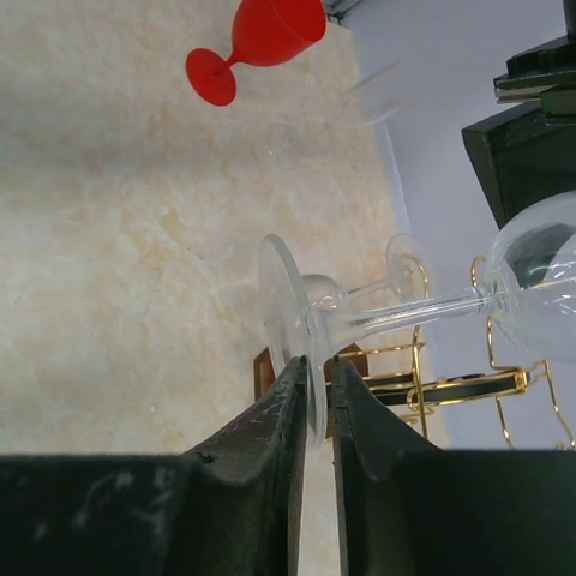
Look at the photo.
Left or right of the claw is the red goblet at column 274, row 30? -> Left.
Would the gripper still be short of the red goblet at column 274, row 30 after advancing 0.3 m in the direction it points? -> Yes.
